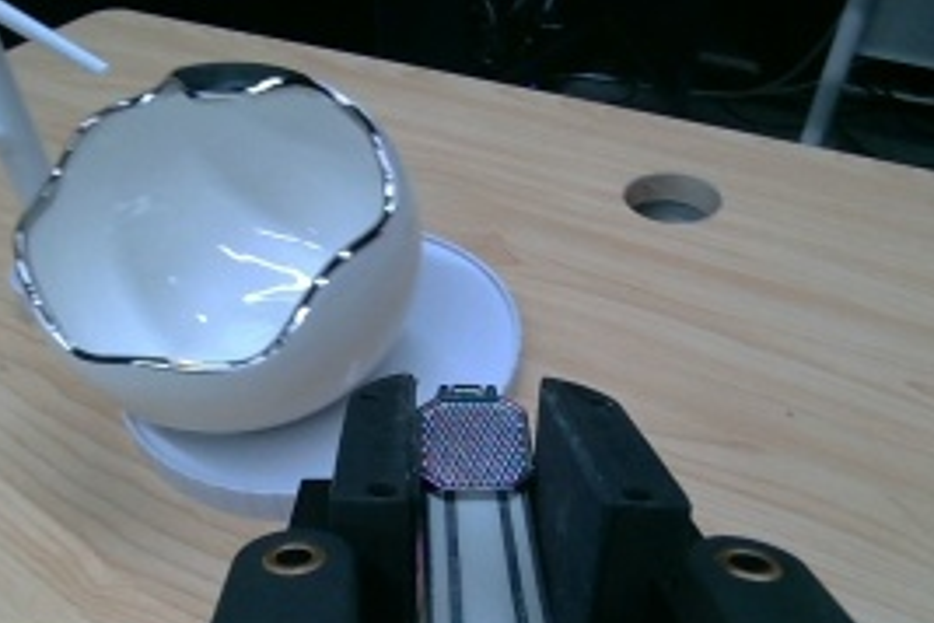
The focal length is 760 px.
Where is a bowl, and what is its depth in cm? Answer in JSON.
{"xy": [218, 232], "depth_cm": 31.3}
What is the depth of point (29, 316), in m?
0.37
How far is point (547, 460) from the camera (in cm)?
9.6
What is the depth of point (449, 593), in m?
0.09
